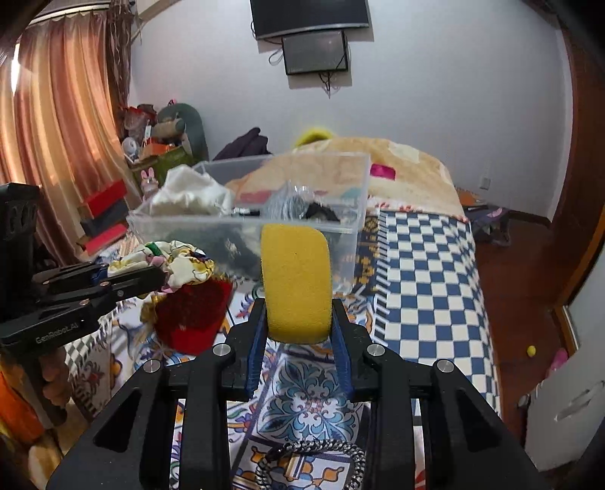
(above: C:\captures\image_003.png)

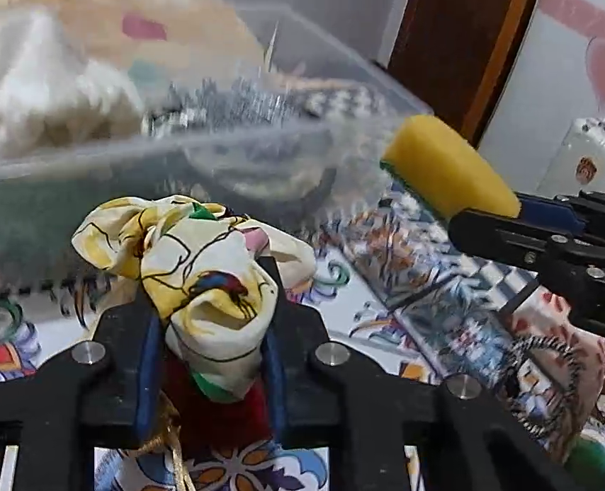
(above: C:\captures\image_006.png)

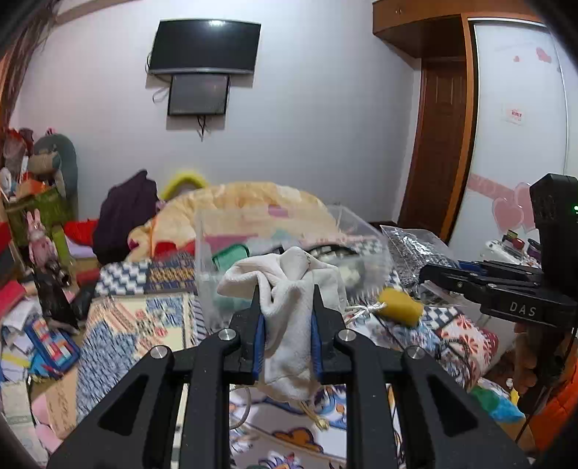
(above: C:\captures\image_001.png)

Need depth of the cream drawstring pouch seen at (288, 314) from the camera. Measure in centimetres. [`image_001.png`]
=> 9.6 cm
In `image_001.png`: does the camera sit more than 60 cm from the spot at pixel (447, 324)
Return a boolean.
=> false
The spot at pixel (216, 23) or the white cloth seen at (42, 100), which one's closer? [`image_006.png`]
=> the white cloth seen at (42, 100)
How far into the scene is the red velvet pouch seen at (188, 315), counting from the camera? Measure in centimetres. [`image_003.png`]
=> 19.0 cm
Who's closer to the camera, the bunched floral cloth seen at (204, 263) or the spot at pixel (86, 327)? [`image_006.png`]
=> the bunched floral cloth seen at (204, 263)
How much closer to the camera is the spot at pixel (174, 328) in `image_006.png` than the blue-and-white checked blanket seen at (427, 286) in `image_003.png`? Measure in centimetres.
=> 9.3 cm
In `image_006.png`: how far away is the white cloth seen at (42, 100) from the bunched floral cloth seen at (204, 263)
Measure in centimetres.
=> 7.6 cm
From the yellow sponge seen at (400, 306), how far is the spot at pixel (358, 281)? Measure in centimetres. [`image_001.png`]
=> 6.5 cm
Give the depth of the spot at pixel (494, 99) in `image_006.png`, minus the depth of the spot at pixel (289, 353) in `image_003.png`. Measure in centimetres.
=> 115.6 cm
